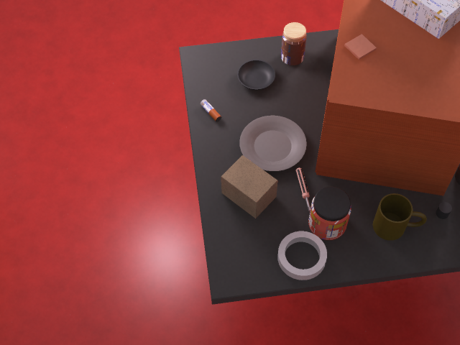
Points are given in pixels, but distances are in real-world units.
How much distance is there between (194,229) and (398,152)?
0.92 meters

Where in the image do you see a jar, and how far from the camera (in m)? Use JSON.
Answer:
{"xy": [293, 44], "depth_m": 1.745}

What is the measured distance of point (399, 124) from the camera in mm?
1424

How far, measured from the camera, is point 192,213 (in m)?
2.30

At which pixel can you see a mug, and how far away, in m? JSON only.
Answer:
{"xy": [394, 212], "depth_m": 1.582}

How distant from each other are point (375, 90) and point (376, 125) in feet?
0.24

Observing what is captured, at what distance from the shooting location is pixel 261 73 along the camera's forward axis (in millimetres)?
1802

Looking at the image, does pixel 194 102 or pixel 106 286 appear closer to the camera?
pixel 194 102

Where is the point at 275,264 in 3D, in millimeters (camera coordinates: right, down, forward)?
(99, 200, 1533)

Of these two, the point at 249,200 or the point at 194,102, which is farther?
the point at 194,102

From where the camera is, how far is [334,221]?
58.59 inches

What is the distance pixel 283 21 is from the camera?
272.5 centimetres

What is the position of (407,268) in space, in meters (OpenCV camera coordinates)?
(0.383, 0.207, 1.524)

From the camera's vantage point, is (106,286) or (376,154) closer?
(376,154)

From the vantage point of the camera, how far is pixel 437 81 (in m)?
1.43

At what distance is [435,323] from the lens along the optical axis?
2094mm

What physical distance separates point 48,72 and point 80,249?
29.27 inches

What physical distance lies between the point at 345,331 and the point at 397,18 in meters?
0.98

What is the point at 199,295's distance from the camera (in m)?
2.15
